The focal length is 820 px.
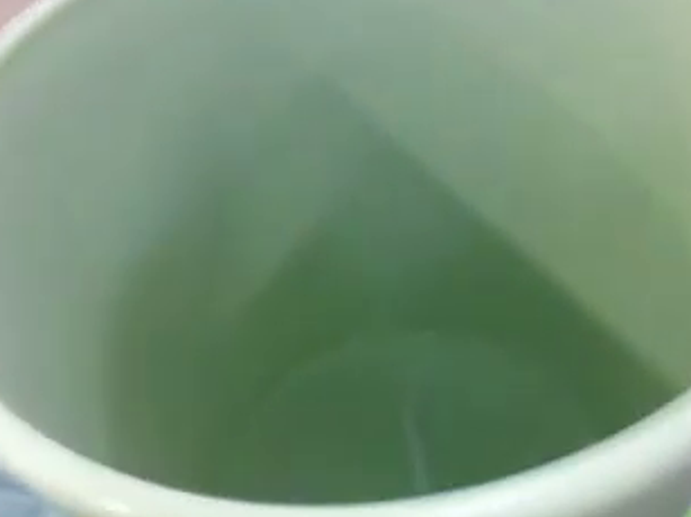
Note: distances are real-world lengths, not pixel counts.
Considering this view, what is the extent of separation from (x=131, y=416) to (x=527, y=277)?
0.070 m

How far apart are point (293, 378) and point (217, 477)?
0.079 ft

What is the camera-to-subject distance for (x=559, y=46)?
0.110 m

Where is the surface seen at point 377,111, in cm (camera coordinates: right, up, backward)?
(0.5, 2.3, -12.6)

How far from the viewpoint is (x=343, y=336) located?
154 millimetres

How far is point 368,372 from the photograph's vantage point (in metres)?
0.160

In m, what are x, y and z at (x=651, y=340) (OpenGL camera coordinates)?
(0.048, -0.013, -0.123)

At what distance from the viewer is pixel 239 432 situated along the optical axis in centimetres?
14.9

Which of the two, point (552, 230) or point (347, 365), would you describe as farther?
point (347, 365)

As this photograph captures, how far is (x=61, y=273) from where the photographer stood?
10.0 cm

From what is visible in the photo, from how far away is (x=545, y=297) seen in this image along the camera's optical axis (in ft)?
0.461

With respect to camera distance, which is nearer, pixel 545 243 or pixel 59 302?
pixel 59 302

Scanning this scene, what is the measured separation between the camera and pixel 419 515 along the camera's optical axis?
0.051m

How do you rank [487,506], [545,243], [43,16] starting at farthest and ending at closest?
[545,243]
[43,16]
[487,506]

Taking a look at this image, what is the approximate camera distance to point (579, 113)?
115mm

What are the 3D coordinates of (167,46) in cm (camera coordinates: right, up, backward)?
(-2.4, 2.9, -10.7)

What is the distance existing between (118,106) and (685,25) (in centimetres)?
7.4

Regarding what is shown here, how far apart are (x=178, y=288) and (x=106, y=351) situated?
0.018 meters

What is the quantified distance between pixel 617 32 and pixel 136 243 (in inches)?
2.88

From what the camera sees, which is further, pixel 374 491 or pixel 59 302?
pixel 374 491

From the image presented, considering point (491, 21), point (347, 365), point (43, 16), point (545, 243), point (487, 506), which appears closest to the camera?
point (487, 506)

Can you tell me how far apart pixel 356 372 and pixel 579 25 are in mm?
81

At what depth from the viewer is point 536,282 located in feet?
0.457
